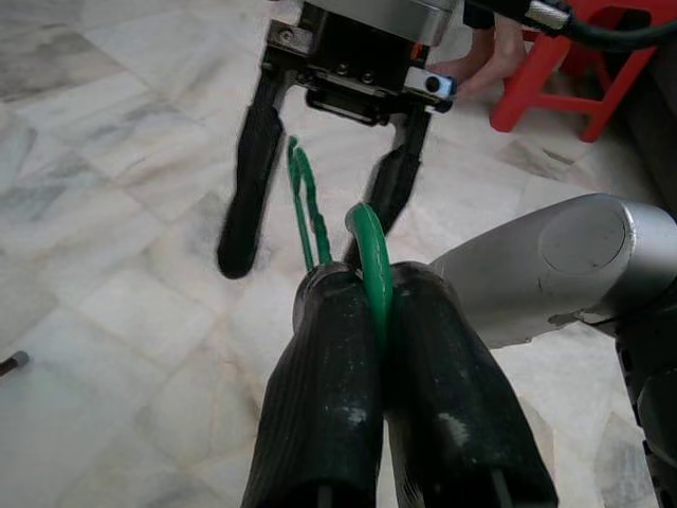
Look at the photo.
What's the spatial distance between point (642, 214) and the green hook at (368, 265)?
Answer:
255mm
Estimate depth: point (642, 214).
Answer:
261mm
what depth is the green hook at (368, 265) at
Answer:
82mm
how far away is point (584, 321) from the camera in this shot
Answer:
284mm
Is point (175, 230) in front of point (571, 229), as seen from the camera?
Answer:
no
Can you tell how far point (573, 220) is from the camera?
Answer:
282mm
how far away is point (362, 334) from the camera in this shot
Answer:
66mm
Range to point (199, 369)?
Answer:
856mm
